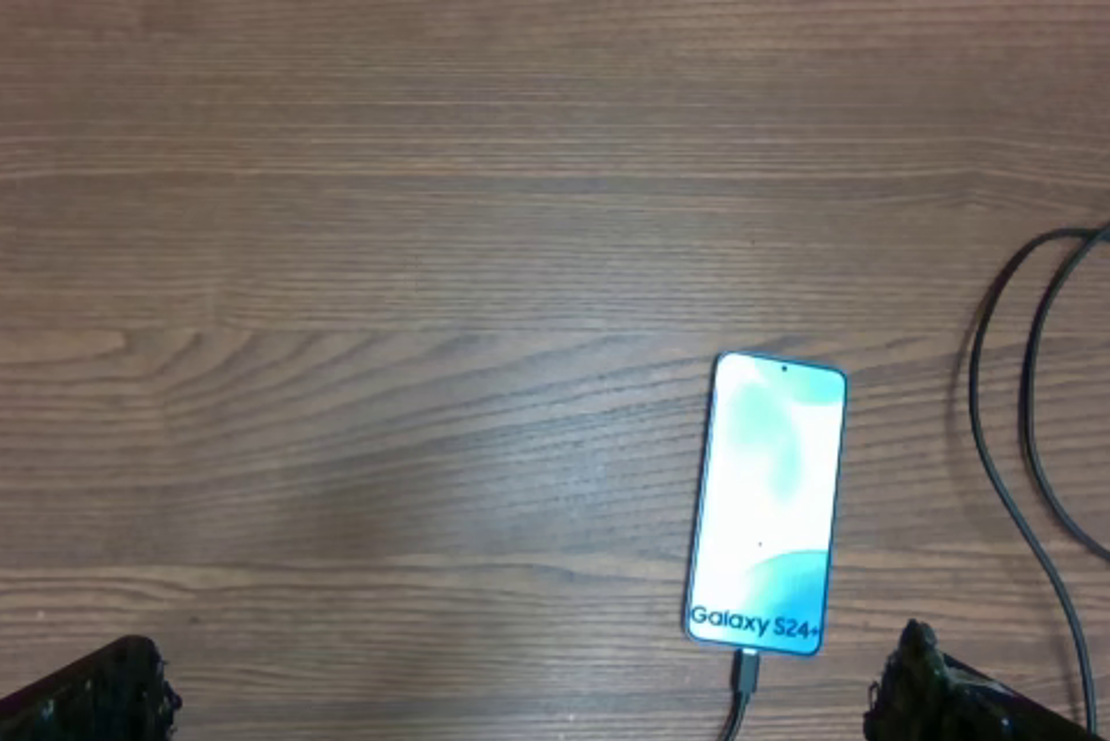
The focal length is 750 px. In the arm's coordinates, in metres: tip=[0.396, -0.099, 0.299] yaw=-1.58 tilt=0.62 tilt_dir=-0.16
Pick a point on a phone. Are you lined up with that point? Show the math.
Phone: pixel (776, 416)
Going straight down, the gripper lands at: (469, 567)
Offset right in the picture: about 0.166 m
Offset up in the picture: about 0.084 m
Picture right, in the arm's axes = (cos(yaw), sin(yaw)) = (cos(-1.58), sin(-1.58)) = (-0.009, -1.000)
Picture up, in the arm's axes = (-sin(yaw), cos(yaw)) = (1.000, -0.009)
Move = offset right * picture right + offset up * picture up = 0.166 * (-0.009, -1.000) + 0.084 * (1.000, -0.009) = (0.083, -0.167) m
Goal = tip + move = (0.396, -0.099) + (0.083, -0.167) = (0.479, -0.266) m
Distance to move = sqrt(0.083^2 + (-0.167)^2) = 0.186 m
Lined up (within 0.02 m)? 0.186 >= 0.02, so no
